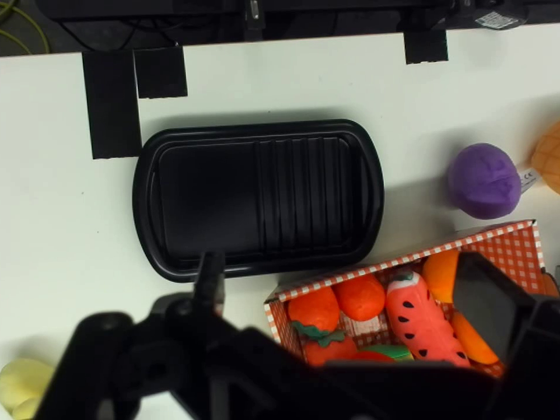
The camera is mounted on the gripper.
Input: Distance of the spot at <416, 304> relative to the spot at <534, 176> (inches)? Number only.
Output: 8.7
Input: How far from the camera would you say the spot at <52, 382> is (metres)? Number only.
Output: 0.087
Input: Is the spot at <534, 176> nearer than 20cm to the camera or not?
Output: No
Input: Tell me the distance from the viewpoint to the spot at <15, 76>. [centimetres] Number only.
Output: 40.4
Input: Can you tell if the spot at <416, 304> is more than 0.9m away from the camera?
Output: No
